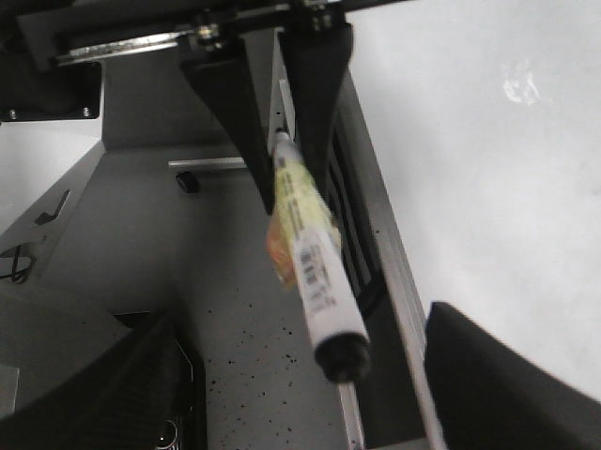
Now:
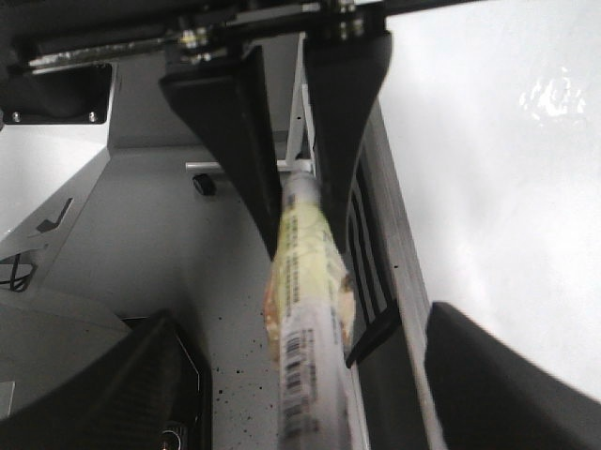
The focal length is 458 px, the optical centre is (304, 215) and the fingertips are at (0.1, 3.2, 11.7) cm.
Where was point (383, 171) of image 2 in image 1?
[361, 146]
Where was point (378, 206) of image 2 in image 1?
[359, 179]
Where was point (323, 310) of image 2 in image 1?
[323, 233]
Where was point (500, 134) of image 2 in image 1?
[462, 112]
